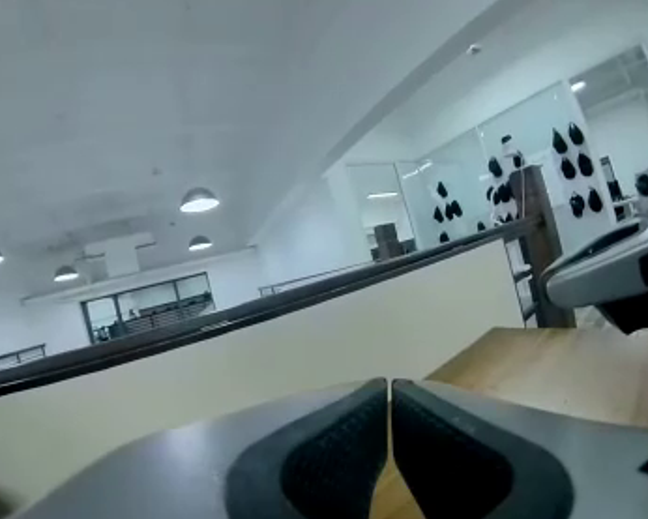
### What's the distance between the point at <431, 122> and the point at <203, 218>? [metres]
4.41

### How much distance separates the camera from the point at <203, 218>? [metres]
5.39

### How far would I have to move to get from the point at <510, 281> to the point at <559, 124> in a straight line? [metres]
2.72

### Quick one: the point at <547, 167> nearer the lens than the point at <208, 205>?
Yes

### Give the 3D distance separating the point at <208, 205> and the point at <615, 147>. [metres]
5.35

